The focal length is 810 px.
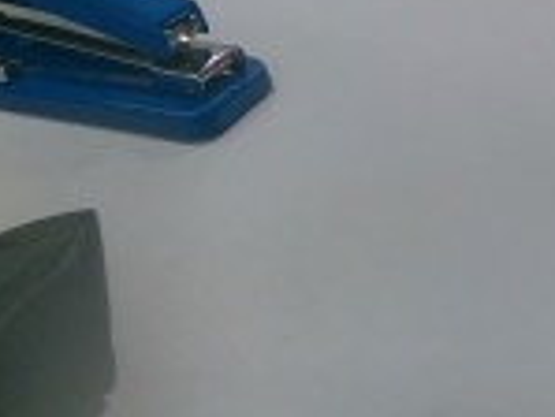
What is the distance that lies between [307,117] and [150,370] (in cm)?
12.0

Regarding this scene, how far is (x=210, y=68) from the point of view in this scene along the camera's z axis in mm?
292

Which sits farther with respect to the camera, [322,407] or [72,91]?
[72,91]

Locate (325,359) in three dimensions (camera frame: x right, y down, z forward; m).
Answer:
(0.012, 0.036, 0.197)

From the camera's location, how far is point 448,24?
0.343 meters

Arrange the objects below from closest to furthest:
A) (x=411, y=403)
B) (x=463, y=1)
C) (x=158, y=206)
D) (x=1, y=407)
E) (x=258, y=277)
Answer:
(x=1, y=407) < (x=411, y=403) < (x=258, y=277) < (x=158, y=206) < (x=463, y=1)

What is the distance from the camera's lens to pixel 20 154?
11.56 inches

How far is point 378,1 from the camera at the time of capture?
14.61 inches

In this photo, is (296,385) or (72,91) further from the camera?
(72,91)

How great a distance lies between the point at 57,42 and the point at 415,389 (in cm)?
19.6

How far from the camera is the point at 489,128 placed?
0.270 meters

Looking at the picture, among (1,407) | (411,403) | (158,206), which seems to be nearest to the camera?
(1,407)

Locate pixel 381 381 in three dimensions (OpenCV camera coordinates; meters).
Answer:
(0.025, 0.040, 0.189)

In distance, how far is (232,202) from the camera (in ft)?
0.835

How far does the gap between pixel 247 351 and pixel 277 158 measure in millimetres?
87

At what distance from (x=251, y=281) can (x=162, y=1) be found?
11.9cm

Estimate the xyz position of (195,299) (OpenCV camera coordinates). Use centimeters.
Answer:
(-2.0, 2.4, 22.1)

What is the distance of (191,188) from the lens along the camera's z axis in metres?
0.264

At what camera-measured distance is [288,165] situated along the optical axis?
267mm

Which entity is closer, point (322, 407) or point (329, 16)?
point (322, 407)

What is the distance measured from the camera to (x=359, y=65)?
1.054 feet

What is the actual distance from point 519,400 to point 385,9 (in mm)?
228

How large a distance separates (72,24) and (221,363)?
0.539 feet
